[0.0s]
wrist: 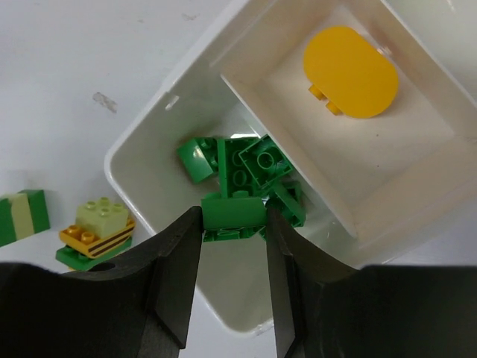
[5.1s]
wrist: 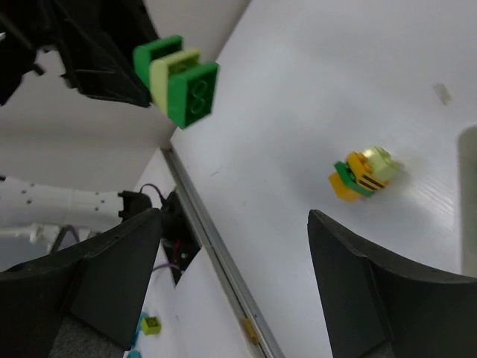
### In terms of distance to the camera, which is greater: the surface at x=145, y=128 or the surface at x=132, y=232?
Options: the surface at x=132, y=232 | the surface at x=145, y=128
the surface at x=145, y=128

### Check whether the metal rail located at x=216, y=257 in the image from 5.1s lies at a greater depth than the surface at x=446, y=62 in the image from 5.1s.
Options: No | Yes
Yes

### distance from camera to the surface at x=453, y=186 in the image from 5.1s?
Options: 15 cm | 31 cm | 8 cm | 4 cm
31 cm

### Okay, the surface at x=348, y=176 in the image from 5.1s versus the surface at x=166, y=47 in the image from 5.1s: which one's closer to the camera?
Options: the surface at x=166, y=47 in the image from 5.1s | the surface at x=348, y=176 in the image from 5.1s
the surface at x=166, y=47 in the image from 5.1s

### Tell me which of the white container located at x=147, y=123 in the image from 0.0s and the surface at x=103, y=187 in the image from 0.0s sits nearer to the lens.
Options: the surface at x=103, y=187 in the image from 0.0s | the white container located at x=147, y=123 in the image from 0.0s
the white container located at x=147, y=123 in the image from 0.0s

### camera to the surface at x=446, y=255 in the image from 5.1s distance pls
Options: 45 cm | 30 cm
30 cm

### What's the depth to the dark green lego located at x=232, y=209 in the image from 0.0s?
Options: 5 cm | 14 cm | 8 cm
14 cm

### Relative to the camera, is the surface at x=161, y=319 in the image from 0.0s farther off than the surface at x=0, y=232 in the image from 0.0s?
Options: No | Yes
No

